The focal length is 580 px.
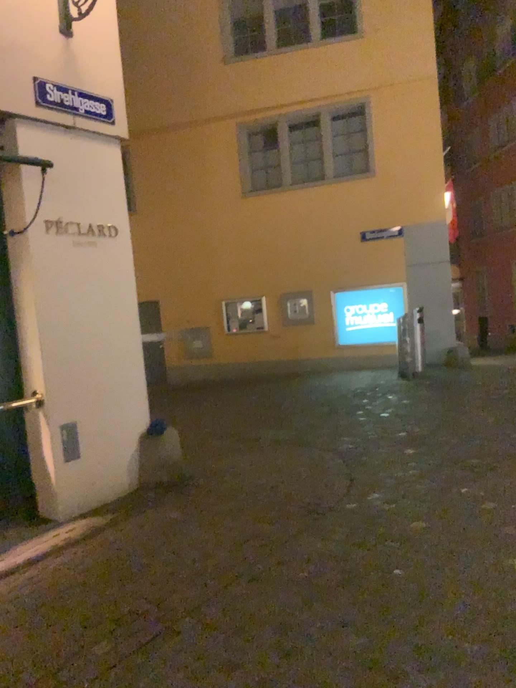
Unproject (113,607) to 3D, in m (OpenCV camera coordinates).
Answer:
(-0.76, 1.44, 3.06)

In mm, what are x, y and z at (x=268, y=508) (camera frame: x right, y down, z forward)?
(89, 1274, 4285)

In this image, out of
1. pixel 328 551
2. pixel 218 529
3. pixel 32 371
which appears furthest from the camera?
pixel 32 371

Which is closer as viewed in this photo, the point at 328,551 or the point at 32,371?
the point at 328,551

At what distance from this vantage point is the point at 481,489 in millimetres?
4188

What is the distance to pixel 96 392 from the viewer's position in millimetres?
4758

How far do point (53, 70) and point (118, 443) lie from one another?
3.02 m

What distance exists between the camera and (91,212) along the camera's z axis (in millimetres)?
4750

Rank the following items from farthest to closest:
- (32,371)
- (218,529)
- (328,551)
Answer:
(32,371) > (218,529) > (328,551)

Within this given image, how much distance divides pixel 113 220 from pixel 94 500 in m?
2.32

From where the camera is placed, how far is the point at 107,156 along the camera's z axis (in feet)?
16.1

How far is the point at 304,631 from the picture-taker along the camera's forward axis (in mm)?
2637

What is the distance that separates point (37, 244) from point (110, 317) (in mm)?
844

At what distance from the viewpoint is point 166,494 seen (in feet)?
15.5

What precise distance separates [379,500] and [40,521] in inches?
99.2

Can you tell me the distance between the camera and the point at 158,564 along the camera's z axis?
3.50m

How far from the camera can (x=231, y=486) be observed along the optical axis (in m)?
4.83

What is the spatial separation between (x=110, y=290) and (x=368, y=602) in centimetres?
321

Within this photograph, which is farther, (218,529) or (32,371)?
(32,371)

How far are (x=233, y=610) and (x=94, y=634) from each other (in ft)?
2.27

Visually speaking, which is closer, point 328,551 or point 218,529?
point 328,551

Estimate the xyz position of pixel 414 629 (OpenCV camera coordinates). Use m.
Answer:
(0.70, 1.30, 2.56)

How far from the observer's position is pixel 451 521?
366 centimetres
